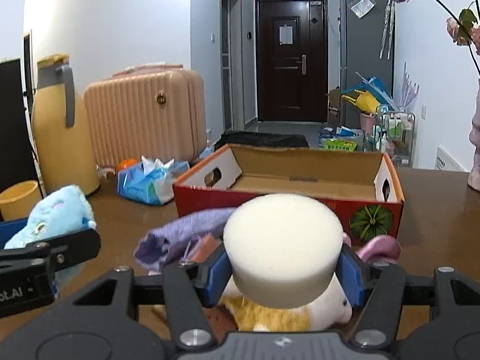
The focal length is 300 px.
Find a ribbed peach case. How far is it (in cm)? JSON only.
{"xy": [148, 110], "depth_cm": 60.3}
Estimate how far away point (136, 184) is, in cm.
51.6
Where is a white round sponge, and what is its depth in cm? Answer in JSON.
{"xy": [282, 242], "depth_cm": 12.4}
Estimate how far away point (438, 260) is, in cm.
35.1
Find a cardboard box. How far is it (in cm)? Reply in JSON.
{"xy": [349, 182], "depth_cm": 59.1}
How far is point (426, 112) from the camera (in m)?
1.707
